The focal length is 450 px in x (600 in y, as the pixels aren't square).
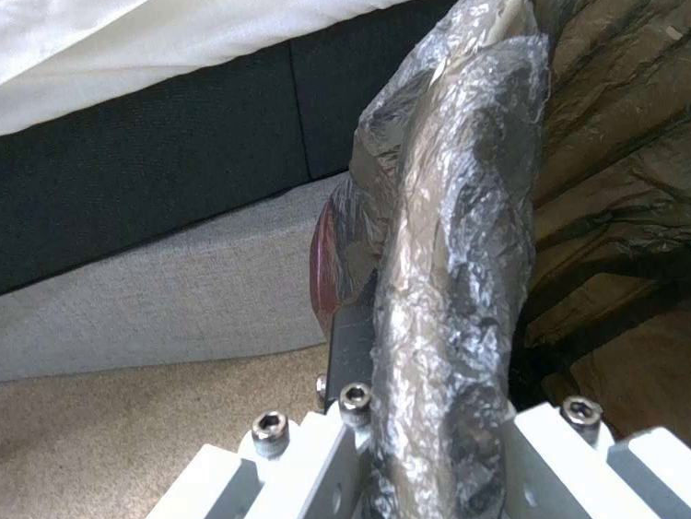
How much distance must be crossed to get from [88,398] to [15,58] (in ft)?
1.165

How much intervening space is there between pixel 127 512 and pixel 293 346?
228 millimetres

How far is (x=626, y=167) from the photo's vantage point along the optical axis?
0.679ft

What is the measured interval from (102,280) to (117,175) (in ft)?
0.362

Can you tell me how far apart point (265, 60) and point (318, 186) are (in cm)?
13.5

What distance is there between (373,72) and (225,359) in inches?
13.07

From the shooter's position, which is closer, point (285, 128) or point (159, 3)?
point (159, 3)

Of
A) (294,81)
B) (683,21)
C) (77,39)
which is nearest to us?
(683,21)

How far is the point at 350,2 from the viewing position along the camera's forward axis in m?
0.362

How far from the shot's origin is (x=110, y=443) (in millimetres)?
522

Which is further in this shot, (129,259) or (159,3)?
(129,259)

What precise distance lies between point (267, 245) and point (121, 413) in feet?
0.804

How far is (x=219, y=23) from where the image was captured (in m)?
0.338

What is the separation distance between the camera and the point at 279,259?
1.642 feet

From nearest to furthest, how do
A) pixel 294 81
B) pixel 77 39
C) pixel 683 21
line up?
pixel 683 21
pixel 77 39
pixel 294 81

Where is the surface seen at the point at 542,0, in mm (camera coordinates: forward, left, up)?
(125, -57, 56)

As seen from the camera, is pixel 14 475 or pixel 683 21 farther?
pixel 14 475

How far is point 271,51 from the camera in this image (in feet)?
1.273

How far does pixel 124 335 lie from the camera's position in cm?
53.4

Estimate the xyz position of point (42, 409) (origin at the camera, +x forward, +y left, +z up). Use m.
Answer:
(0.549, 0.368, -0.137)

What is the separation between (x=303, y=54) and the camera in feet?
1.323

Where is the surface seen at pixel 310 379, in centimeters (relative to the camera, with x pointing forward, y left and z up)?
(56.1, 4.4, -11.3)

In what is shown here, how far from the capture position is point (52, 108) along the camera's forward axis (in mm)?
345
